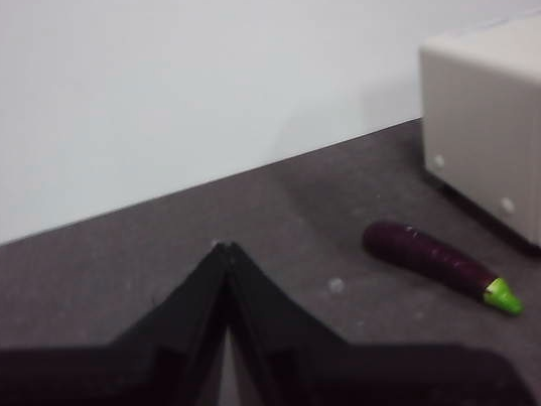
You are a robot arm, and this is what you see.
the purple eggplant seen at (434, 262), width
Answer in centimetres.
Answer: The breadth of the purple eggplant seen at (434, 262) is about 4 centimetres.
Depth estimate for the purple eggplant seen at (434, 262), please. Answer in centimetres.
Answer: The z-distance from the camera to the purple eggplant seen at (434, 262) is 45 centimetres.
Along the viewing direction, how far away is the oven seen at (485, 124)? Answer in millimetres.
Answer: The oven seen at (485, 124) appears at a camera distance of 462 millimetres.
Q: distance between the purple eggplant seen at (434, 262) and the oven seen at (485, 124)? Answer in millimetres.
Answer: The vector from the purple eggplant seen at (434, 262) to the oven seen at (485, 124) has a length of 148 millimetres.
